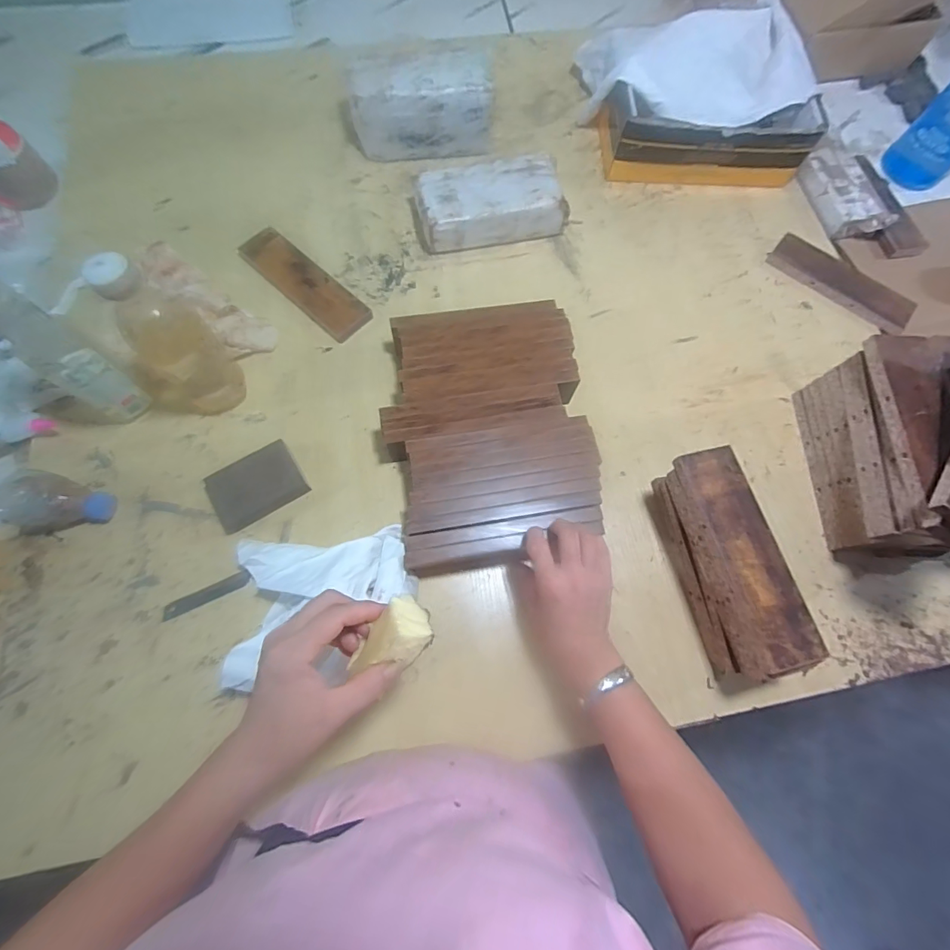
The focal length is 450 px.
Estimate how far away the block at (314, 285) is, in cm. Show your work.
Edge pixels: (252, 237), (358, 330)
Physical size: about 20.4 cm
Size in pixels = sqrt((358 - 252)^2 + (330 - 237)^2) = 141 px
Depth = focal length * physical size / size in pixels = 450 * 20.4 / 141 = 65.1 cm
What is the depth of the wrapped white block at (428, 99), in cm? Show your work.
Edge pixels: (347, 103), (493, 103)
Physical size: about 22.5 cm
Size in pixels = 493 - 347 = 146 px
Depth = focal length * physical size / size in pixels = 450 * 22.5 / 146 = 69.3 cm
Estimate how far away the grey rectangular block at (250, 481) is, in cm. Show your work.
Edge pixels: (213, 509), (297, 463)
Physical size: about 11.4 cm
Size in pixels = sqrt((297 - 213)^2 + (509 - 463)^2) = 96 px
Depth = focal length * physical size / size in pixels = 450 * 11.4 / 96 = 53.4 cm
